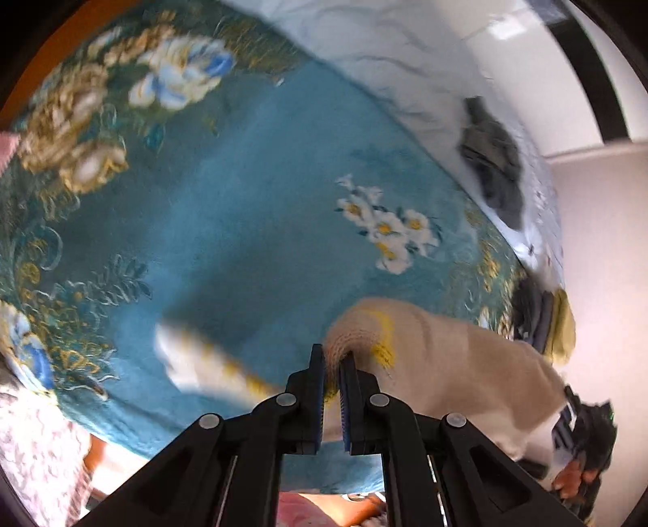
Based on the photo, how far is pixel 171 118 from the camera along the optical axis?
0.829 feet

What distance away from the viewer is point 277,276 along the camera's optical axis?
1.057 feet

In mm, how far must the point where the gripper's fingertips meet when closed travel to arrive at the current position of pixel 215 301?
209

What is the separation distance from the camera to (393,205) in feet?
1.330

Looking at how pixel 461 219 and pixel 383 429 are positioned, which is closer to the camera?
pixel 383 429

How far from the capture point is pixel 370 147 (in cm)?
38.8

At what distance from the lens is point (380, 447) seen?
0.066 m

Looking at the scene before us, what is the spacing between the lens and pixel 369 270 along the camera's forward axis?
382mm

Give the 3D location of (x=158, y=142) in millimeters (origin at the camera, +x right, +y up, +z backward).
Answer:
(-231, 189, -249)

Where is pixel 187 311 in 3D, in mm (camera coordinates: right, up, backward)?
(-171, -41, -273)

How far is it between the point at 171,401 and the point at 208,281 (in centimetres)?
17.5

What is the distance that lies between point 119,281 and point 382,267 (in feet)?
1.265

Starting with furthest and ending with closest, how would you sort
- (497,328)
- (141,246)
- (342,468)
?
(497,328) → (342,468) → (141,246)

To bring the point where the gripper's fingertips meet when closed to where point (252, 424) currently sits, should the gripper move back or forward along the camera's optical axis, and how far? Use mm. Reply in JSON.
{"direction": "back", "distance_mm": 65}

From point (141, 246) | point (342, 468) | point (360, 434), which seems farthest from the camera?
point (342, 468)

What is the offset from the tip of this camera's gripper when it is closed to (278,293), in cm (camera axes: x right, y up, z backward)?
(-6.2, 1.5, -19.2)

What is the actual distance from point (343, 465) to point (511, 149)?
74.2cm

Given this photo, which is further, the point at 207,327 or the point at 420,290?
the point at 420,290

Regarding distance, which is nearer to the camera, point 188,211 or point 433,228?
point 188,211

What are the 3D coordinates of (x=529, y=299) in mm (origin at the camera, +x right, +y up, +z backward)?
(592, -60, -544)

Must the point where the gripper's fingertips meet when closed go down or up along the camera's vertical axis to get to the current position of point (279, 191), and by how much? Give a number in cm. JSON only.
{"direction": "up", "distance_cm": 15.4}

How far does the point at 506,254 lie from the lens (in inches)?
23.48

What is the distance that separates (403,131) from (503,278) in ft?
1.607

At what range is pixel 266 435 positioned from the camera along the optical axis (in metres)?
0.061

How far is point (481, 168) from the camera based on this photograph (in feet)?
1.460

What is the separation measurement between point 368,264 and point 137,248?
333mm

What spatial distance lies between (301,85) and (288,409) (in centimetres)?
45.8
